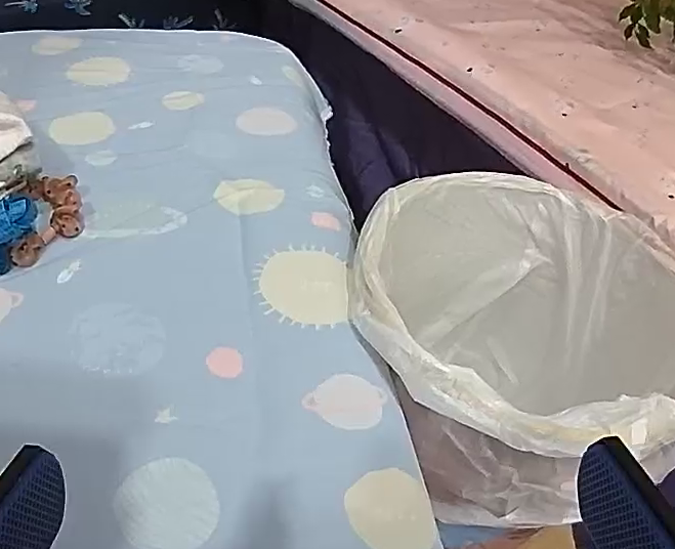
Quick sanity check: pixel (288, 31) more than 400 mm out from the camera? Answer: yes
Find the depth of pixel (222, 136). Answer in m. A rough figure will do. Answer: ~0.49 m
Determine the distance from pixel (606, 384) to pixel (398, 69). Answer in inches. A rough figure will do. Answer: ~14 in
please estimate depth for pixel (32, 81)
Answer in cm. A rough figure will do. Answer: ~52 cm
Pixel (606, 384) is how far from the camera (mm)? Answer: ~483 mm
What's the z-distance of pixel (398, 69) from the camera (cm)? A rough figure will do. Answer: ~61 cm
